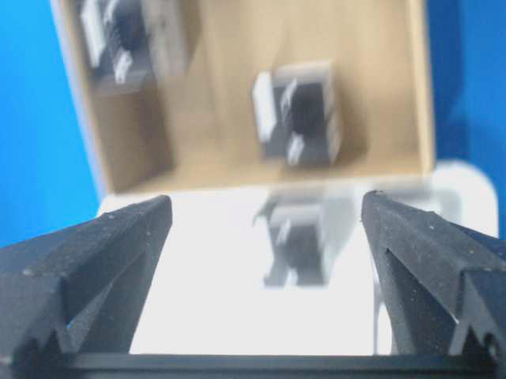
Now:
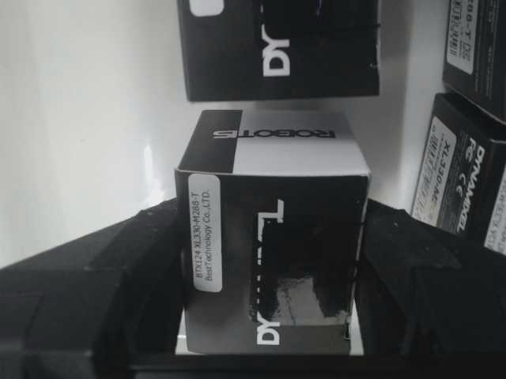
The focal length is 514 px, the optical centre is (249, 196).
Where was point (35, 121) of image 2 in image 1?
[203, 285]
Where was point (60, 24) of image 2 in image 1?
[214, 248]
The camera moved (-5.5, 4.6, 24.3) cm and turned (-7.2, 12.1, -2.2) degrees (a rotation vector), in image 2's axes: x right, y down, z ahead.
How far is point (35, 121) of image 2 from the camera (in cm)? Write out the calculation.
Match in image 1: (203, 285)
Lens distortion: small
Without the rotation = (203, 285) rotated by (7.2, -12.1, 2.2) degrees = (89, 218)
Disparity in y = 218 - 121 = 97 px
Pixels from centre = 218 - 196 = 22 px
Depth = (focal length · move down - pixels from centre · move ahead) / disparity = (514 · 4.6 - 22 · 24.3) / 97 = (2364.4 - 534.6) / 97 = 1829.8 / 97 = 18.9 cm
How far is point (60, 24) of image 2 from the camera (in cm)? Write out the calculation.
Match in image 1: (214, 248)
Lens distortion: small
Without the rotation = (214, 248) rotated by (7.2, -12.1, 2.2) degrees = (101, 180)
Disparity in y = 180 - 24 = 156 px
Pixels from centre = 180 - 196 = -16 px
Depth = (focal length · move down - pixels from centre · move ahead) / disparity = (514 · 4.6 - (-16) · 24.3) / 156 = (2364.4 - (-388.8)) / 156 = 2753.2 / 156 = 17.6 cm
